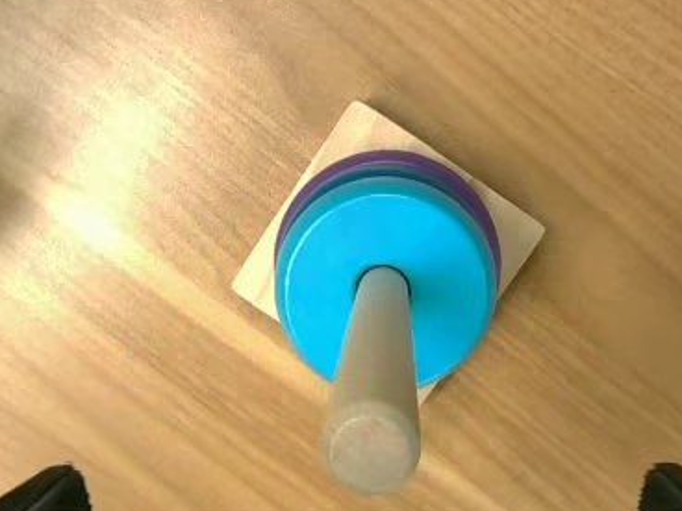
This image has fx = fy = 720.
Q1. In this picture, how far from the camera is the spot at (482, 2) (millimetres)? Leave out the unit.
A1. 264

Q2. Any idea how far the spot at (460, 389) is from the spot at (482, 2) (millimetres)? Leave out the unit.
A2. 149

Q3. What's the camera's distance to the spot at (271, 87) (millimetres)? Leave out the unit.
A3. 274

Q4. Find the real distance, not the image one, between the spot at (336, 21) and the spot at (314, 167). (Unit: millimetres) Leave out the unit.
A4. 58

Q5. How far does the camera sit from the spot at (460, 389) (millimetres)? Leave out the unit.
A5. 287

Q6. I want to know how far the spot at (388, 62) is from the camera. (Unit: millimetres) Leave out the unit.
A6. 270

Q7. Could you estimate how far the spot at (336, 21) is from the camera (millimetres)? Leave out the unit.
A7. 269

Q8. Using depth, how far is the spot at (217, 206) from the spot at (388, 62) (millimetres)? Leave out the unit.
A8. 86

